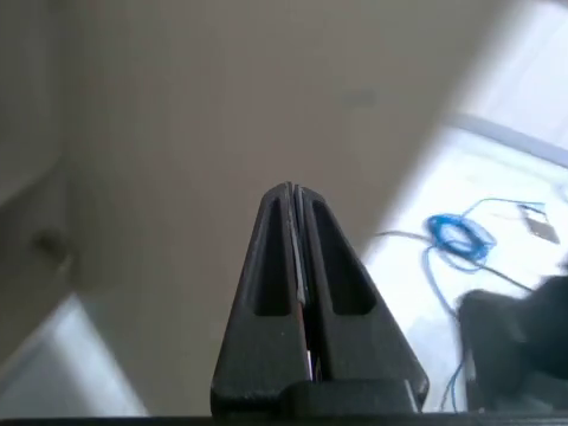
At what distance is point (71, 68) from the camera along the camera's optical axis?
40.9 centimetres

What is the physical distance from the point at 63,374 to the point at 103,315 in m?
0.126

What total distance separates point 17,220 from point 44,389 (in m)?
0.298

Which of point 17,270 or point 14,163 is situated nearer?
point 14,163

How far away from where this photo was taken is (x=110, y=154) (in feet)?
1.543

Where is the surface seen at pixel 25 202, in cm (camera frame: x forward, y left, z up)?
(55.2, 38.7, 1.5)

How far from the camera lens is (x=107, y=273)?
24.05 inches

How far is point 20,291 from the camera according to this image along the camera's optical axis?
2.047 feet

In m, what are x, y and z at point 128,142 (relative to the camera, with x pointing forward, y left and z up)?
(0.453, 0.187, 0.085)

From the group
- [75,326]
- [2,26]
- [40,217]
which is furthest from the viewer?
[75,326]

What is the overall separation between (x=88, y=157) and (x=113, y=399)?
1.474 ft

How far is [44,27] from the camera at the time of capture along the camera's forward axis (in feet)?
1.267

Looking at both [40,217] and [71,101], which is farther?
[40,217]

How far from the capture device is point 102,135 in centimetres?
45.7

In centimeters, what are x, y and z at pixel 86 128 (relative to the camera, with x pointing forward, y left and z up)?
(45.3, 23.9, 10.2)

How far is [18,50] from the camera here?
409 mm

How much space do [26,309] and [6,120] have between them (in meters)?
0.322

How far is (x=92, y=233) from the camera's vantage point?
55.8 centimetres

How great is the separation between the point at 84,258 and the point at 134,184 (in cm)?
19.8

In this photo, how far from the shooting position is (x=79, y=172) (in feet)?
1.621

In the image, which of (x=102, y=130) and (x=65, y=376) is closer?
(x=102, y=130)

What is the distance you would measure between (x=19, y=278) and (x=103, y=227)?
0.231 metres

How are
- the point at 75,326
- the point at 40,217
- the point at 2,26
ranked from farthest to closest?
the point at 75,326 > the point at 40,217 > the point at 2,26
